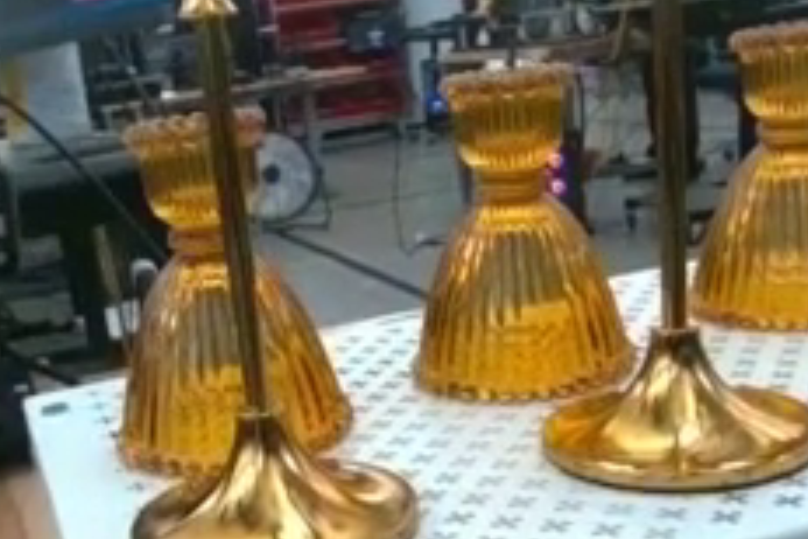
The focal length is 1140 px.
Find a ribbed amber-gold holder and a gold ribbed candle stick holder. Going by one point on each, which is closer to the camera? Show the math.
Ribbed amber-gold holder: at (795, 257), depth ~ 37.0 cm
Gold ribbed candle stick holder: at (183, 383), depth ~ 31.1 cm
Comparison: 31.1 < 37.0
Answer: gold ribbed candle stick holder
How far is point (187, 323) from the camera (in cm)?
31.6
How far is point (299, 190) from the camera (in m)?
6.190
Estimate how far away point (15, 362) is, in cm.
81.4
